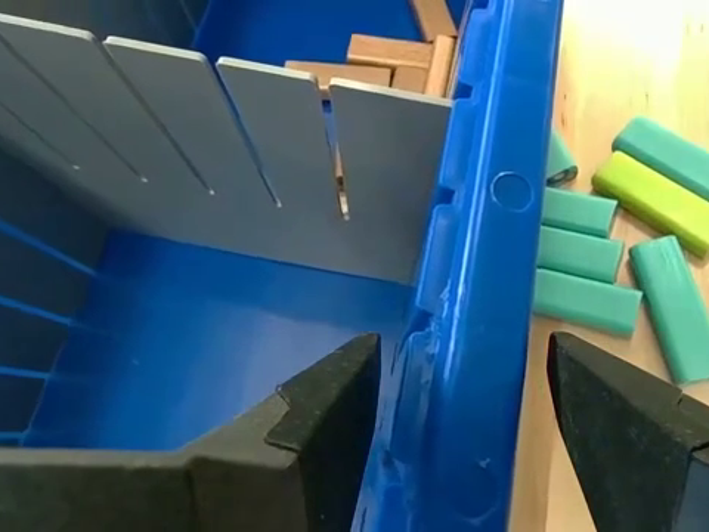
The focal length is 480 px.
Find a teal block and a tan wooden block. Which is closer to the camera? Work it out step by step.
Teal block: pixel (693, 349), depth ~ 23.3 cm
Tan wooden block: pixel (374, 50), depth ~ 31.2 cm
Depths: 23.3 < 31.2
Answer: teal block
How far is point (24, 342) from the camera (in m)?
0.235
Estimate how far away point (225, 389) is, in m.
0.254
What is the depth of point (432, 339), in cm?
10.0
